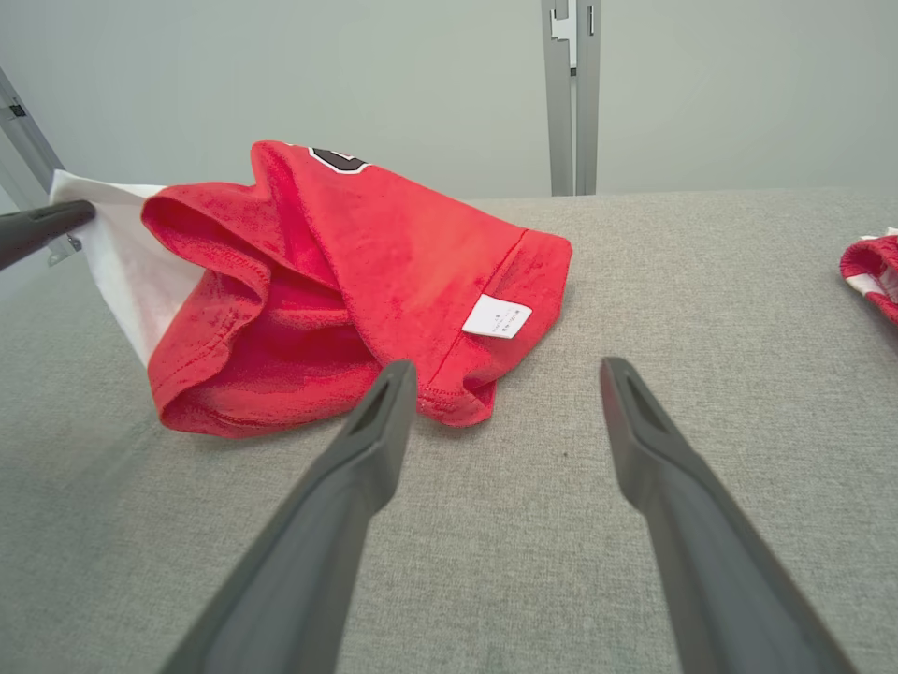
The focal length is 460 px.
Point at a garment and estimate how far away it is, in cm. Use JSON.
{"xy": [341, 272], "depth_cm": 24.9}
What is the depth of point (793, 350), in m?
0.258
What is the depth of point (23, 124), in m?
0.805
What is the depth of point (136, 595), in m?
0.210
